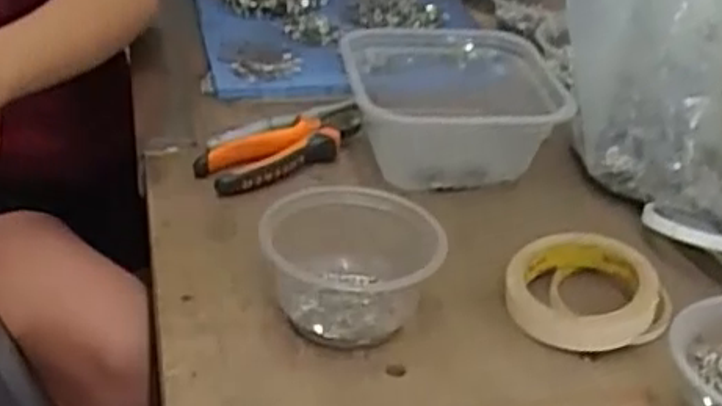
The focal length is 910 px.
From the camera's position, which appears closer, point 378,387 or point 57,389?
point 378,387

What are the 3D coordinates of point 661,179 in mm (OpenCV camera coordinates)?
(234, -18, 701)

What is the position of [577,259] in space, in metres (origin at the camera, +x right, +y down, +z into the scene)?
(0.151, 0.039, 0.628)

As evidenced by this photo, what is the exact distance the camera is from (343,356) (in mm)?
557

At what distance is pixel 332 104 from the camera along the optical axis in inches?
31.72

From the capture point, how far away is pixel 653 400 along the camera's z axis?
0.552 m

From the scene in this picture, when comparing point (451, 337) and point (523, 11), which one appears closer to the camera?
point (451, 337)

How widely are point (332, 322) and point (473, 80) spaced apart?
0.391 meters

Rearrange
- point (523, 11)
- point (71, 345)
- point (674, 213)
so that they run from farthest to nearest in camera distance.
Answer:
point (523, 11), point (71, 345), point (674, 213)

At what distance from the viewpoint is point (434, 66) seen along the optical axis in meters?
0.855

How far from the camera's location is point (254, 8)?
981 mm

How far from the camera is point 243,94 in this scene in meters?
0.854

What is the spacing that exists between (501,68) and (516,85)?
3.4 cm

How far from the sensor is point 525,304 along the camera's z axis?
1.943 feet

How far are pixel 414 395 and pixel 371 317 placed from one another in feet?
0.208

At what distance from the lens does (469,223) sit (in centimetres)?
66.4

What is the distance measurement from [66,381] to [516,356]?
16.38 inches

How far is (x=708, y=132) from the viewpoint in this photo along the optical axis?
0.703m

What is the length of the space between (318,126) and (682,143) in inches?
11.37

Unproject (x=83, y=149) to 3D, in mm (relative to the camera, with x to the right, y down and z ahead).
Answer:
(-322, -62, 1064)

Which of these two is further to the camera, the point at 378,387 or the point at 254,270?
the point at 254,270

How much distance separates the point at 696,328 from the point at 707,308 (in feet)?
0.049

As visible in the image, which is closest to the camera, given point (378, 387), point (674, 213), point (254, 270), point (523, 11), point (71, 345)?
point (378, 387)
